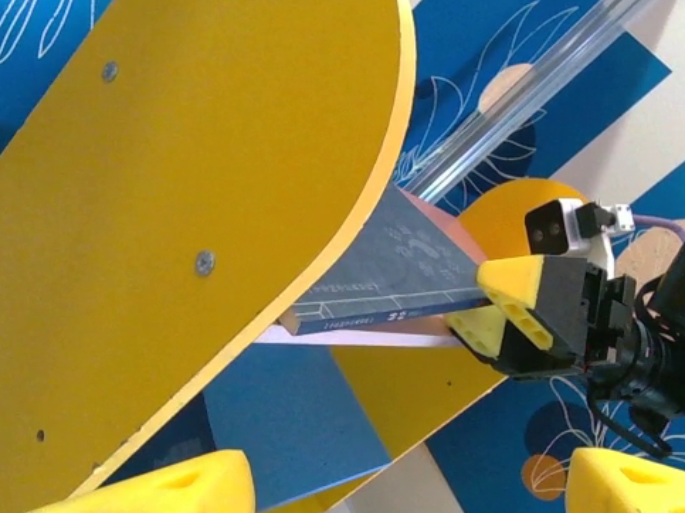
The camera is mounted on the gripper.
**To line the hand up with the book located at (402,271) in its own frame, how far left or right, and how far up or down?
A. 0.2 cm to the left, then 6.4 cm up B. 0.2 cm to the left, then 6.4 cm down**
B

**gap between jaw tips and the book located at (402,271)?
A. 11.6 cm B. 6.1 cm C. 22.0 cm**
C

